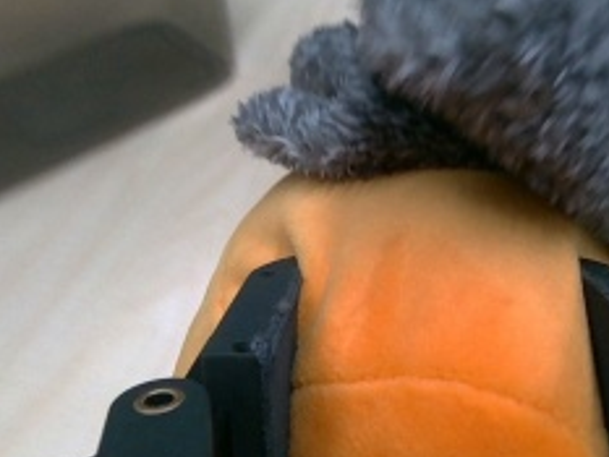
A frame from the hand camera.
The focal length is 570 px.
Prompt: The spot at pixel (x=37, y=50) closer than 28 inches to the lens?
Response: yes

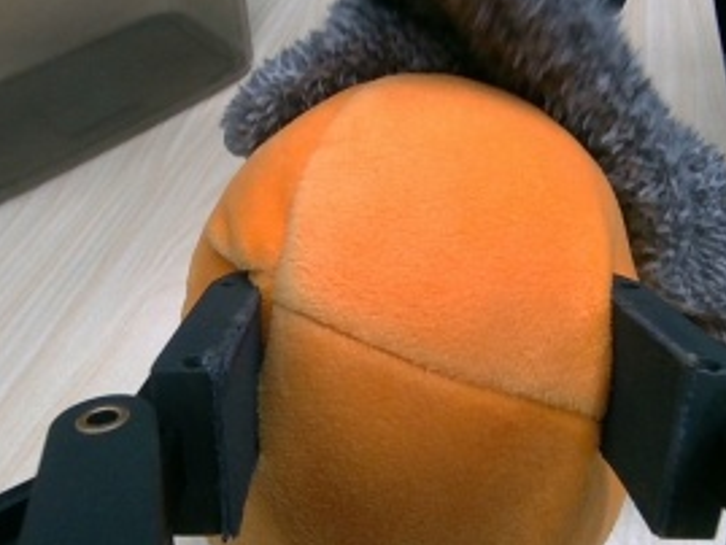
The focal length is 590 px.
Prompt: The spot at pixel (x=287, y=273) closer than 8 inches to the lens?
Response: yes

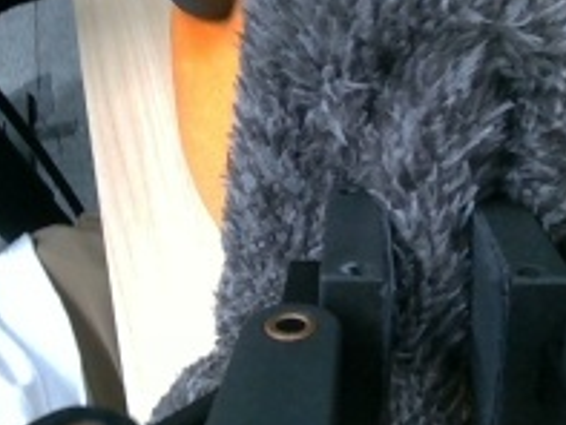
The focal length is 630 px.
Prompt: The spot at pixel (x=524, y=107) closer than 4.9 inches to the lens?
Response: yes

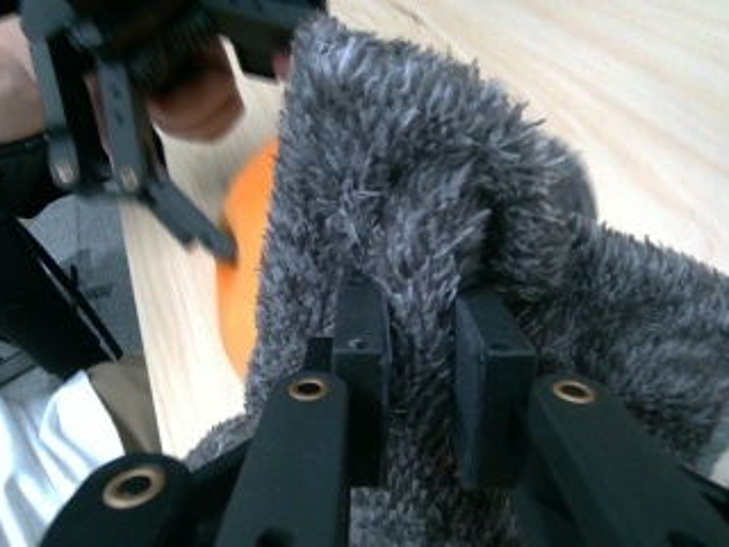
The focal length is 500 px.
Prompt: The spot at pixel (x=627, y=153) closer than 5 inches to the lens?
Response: no

